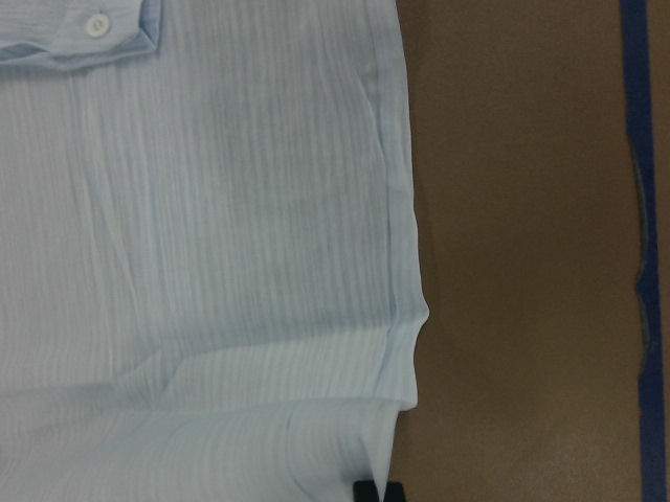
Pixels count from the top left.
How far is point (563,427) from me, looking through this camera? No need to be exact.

22 centimeters

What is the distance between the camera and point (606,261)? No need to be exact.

21 centimeters

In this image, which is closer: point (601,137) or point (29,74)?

point (601,137)

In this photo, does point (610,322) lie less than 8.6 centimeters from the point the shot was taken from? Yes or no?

no

